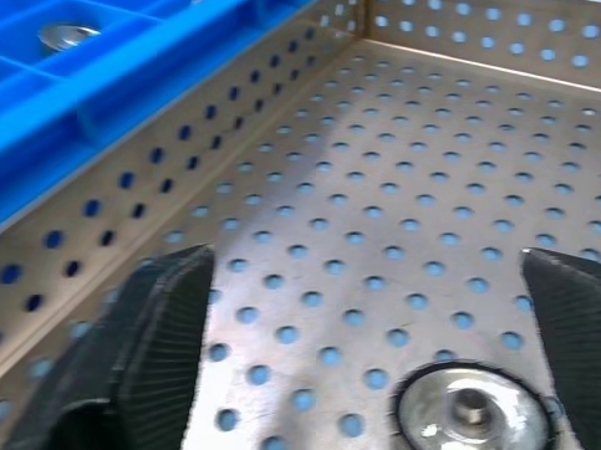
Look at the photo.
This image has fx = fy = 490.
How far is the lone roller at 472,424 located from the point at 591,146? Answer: ~6 in
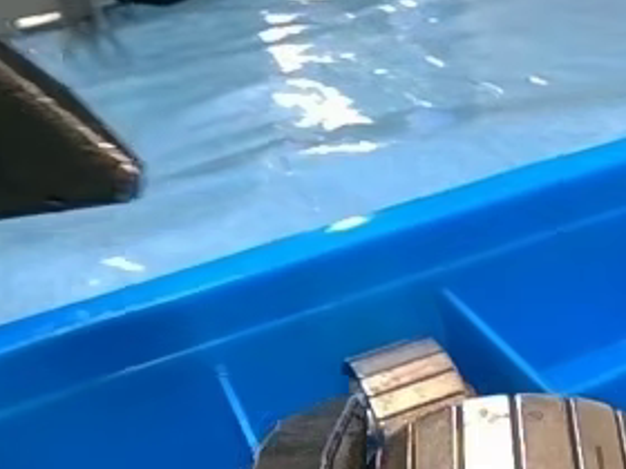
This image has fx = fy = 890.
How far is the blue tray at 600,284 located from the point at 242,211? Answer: ~7 in
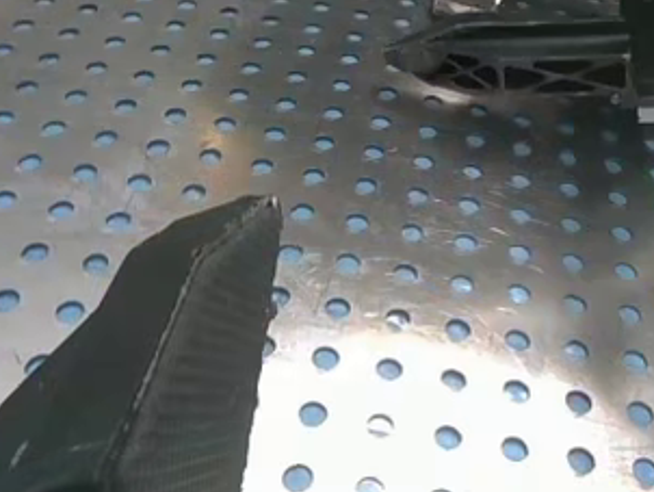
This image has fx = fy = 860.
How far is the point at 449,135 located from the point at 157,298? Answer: ~7 in
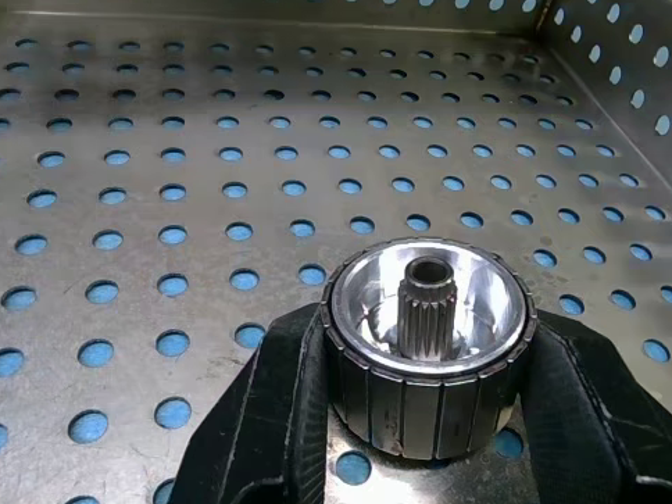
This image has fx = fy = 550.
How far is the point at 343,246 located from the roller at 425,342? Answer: ~2 in
